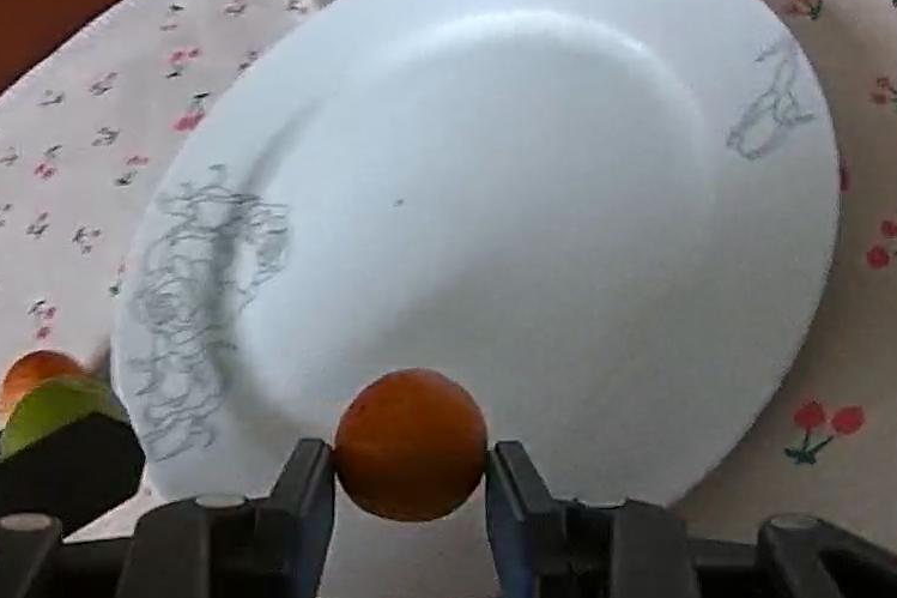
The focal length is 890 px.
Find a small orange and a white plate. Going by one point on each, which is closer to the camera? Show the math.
Small orange: at (413, 439), depth: about 13.4 cm
White plate: at (546, 168), depth: about 22.7 cm
Comparison: 13.4 < 22.7
Closer to the camera: small orange
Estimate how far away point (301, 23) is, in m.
0.293
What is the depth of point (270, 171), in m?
0.275
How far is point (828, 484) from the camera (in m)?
0.156
